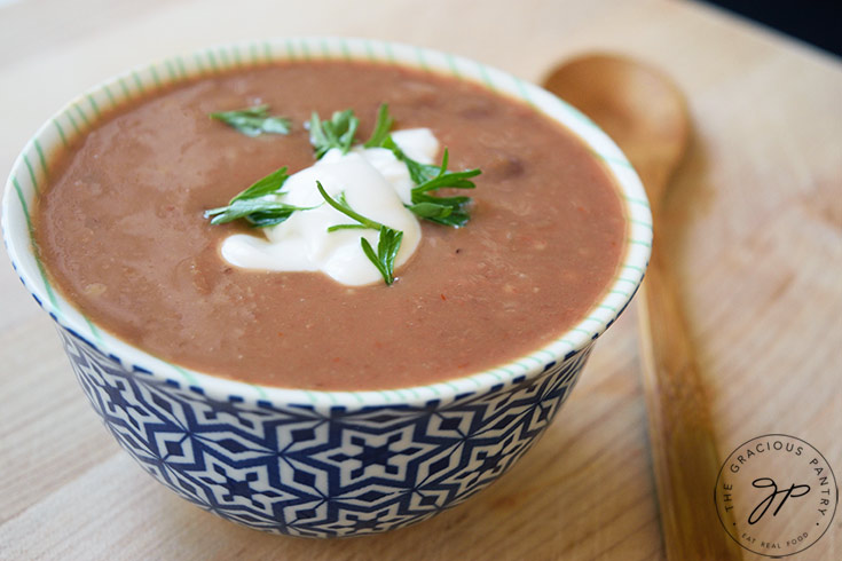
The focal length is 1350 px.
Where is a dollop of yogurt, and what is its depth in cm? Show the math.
Position in the image: (361, 192)
Edge pixels: (235, 266), (437, 151)
Size in the image = √((437 − 235)² + (266 − 151)²) = 232 px
Actual size ≈ 4.5 cm
Distance from the camera = focal length × actual size / size in the image = 1350 × 4.5 / 232 = 26.2 cm
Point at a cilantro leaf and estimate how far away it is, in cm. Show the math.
Position in the image: (258, 204)
Edge pixels: (206, 218), (311, 207)
Size in the image = √((311 − 206)² + (218 − 207)²) = 106 px
Actual size ≈ 2.0 cm
Distance from the camera = focal length × actual size / size in the image = 1350 × 2.0 / 106 = 25.5 cm
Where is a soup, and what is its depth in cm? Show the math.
Position in the image: (320, 318)
Edge pixels: (36, 222), (622, 241)
Size in the image = √((622 − 36)² + (241 − 222)²) = 586 px
Actual size ≈ 11.2 cm
Distance from the camera = focal length × actual size / size in the image = 1350 × 11.2 / 586 = 25.8 cm
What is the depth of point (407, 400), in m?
0.223
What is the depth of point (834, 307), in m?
0.337
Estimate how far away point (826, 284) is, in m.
0.345
